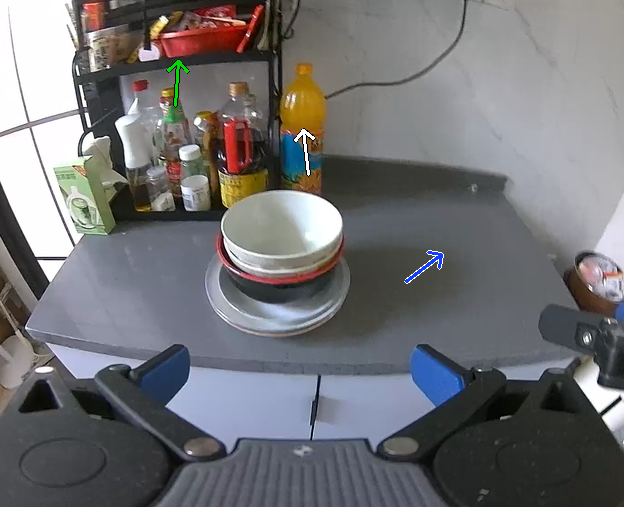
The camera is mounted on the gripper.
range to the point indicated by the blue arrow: 0.61 m
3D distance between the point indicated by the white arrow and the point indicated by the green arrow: 0.26 m
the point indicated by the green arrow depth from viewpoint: 0.48 m
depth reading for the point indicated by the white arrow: 0.58 m
